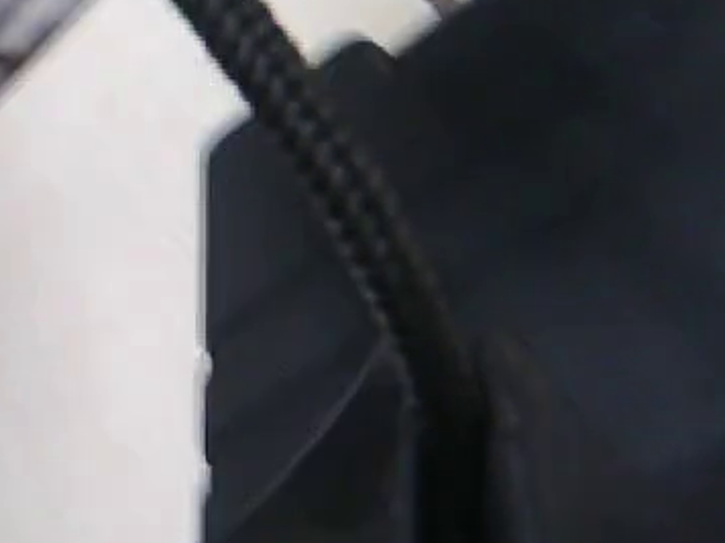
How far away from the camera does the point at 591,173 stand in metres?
0.245

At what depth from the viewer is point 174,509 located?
373mm

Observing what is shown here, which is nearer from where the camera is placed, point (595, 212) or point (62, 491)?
point (595, 212)

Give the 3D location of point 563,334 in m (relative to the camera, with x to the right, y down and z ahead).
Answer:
(0.045, 0.014, 0.225)

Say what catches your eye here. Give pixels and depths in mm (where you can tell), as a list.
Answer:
- table [35, 338]: 505 mm
- cord [239, 31]

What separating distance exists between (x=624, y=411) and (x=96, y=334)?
1.039 ft

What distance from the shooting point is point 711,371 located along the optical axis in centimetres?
19.9

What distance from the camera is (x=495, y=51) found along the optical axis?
29.9cm

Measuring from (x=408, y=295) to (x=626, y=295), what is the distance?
13.6cm

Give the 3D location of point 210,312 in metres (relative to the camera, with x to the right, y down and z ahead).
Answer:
(-0.047, 0.012, 0.317)

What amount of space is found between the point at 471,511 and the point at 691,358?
0.373 ft

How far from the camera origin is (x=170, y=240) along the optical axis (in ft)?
1.570

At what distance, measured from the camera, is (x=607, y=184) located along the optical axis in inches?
9.44

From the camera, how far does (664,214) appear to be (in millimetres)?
225

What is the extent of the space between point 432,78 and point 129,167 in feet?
0.907

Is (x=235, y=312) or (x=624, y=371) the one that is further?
(x=235, y=312)

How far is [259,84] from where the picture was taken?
8.8 cm

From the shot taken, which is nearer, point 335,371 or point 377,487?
point 377,487
